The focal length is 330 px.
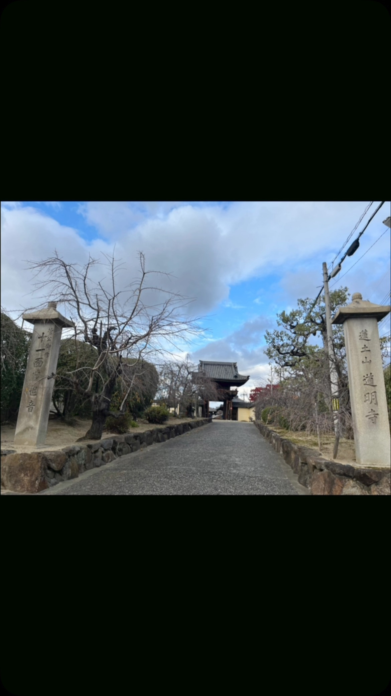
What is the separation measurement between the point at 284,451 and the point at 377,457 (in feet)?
8.97

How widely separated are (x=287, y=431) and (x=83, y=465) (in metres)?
5.14

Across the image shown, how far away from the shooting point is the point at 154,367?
8.02 m

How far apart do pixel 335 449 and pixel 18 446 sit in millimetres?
3563

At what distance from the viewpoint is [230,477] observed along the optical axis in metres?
4.07

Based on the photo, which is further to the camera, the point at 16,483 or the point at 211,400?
the point at 211,400

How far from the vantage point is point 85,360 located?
5.39 meters

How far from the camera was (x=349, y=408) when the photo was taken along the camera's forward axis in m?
4.16

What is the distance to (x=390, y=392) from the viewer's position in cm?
359

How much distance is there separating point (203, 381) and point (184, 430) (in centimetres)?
376

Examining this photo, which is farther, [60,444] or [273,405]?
[273,405]

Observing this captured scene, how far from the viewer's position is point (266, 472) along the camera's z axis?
4.44 m

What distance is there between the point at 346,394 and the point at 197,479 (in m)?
2.13

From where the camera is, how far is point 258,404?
14875 millimetres

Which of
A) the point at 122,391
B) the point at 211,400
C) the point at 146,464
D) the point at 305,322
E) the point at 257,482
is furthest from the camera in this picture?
the point at 211,400

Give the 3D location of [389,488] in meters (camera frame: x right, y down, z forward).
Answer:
(1.78, 1.29, 3.06)

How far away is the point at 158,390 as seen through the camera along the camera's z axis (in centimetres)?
1055

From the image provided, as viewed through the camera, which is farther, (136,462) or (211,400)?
(211,400)

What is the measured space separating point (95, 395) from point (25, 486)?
6.83ft

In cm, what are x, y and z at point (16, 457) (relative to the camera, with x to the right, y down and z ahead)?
(-176, 107, 326)

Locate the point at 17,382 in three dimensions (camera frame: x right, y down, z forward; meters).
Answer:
(-2.12, 0.42, 3.96)

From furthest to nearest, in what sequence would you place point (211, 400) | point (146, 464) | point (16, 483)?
point (211, 400)
point (146, 464)
point (16, 483)

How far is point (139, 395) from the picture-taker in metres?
8.18
